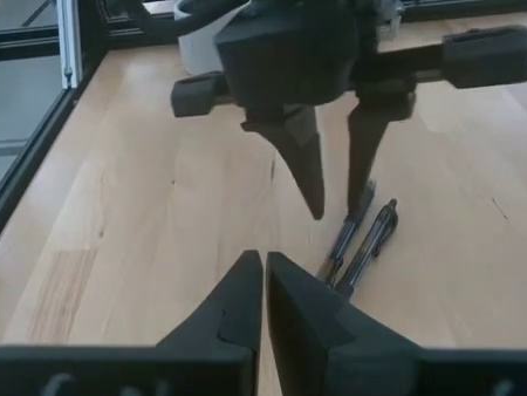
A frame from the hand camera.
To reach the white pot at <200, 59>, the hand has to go left.
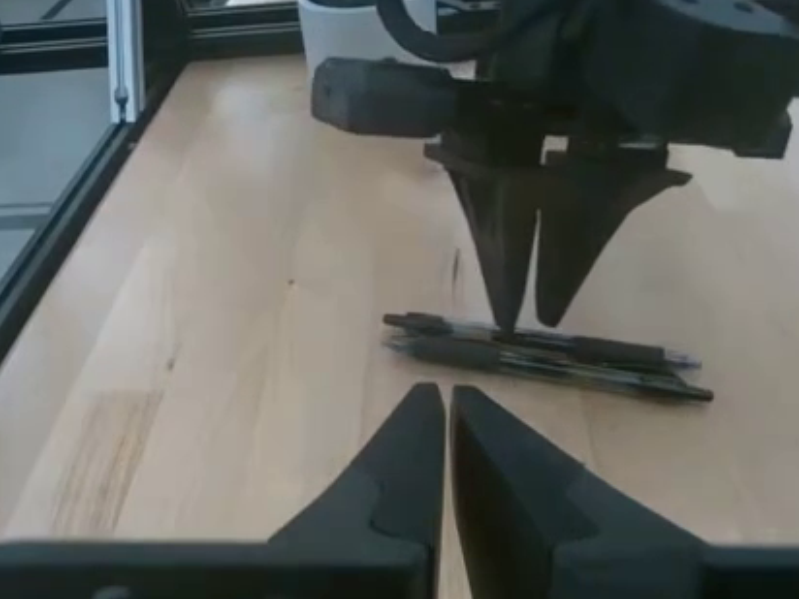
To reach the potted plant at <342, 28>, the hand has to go left.
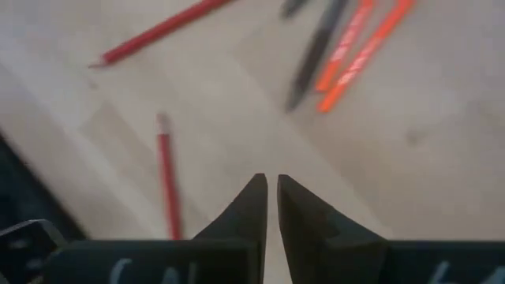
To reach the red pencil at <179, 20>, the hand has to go left.
